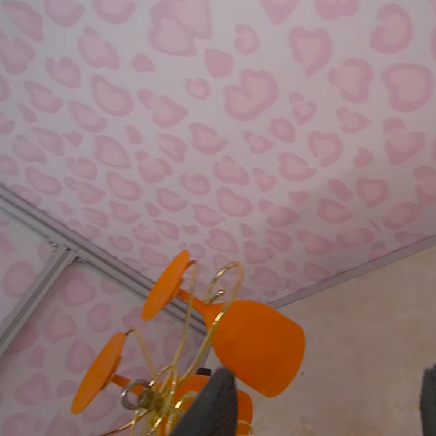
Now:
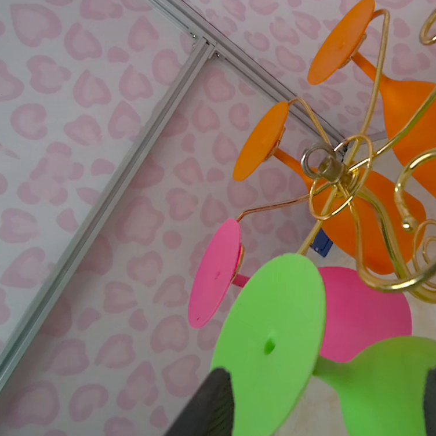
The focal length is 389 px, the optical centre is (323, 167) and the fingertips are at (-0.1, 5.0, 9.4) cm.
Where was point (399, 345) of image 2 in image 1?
out of view
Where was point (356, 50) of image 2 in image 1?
[178, 289]
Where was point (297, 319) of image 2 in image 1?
out of view
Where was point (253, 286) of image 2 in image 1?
out of view
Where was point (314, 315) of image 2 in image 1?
out of view
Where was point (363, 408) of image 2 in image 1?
out of view
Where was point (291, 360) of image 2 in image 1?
out of view
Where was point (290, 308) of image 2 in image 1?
out of view
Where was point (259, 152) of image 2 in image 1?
[98, 379]
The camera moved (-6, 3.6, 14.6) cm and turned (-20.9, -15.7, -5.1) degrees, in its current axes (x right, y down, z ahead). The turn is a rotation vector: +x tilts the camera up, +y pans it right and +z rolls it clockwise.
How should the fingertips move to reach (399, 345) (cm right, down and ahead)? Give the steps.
Match in image 1: out of view, so can't triangulate
Depth by eye ≈ 21.7 cm
Right of the camera ≈ 4.2 cm
Down from the camera ≈ 9.3 cm
From the fingertips = (right, down, depth) - fingertips = (4.2, 9.3, 21.7) - (-0.1, 5.0, 9.4) = (4.3, 4.3, 12.3) cm
Between the fingers? no
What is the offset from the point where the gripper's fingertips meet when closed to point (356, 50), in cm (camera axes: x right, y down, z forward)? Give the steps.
Match in image 1: (178, 289)
Lens distortion: small, but non-square pixels can throw off triangulation
Depth by eye ≈ 28.2 cm
Right of the camera ≈ 2.4 cm
Down from the camera ≈ -8.0 cm
From the fingertips = (right, down, depth) - fingertips = (2.4, -8.0, 28.2) - (-0.1, 5.0, 9.4) = (2.5, -13.0, 18.8) cm
Between the fingers? no
